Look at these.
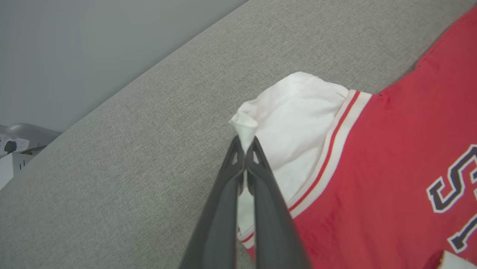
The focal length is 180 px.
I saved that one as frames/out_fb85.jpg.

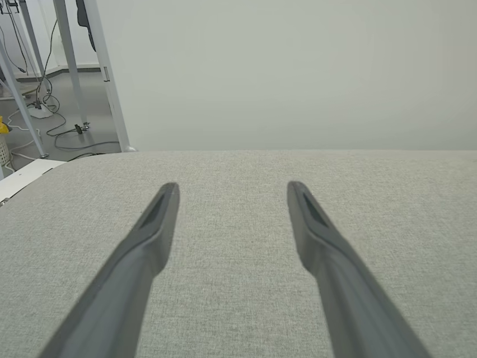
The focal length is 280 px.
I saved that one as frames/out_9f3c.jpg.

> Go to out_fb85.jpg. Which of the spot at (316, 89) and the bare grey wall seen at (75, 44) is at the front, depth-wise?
the spot at (316, 89)
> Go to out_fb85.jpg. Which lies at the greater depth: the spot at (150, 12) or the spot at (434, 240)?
the spot at (150, 12)
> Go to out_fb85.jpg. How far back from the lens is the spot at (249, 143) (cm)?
9.2 cm
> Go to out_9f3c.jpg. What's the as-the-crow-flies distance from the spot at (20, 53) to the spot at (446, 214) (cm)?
287.7 cm
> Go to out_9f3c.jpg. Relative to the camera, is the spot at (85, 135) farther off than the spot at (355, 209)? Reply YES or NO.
YES
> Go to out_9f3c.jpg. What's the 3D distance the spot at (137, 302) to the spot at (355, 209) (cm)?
29.1 cm
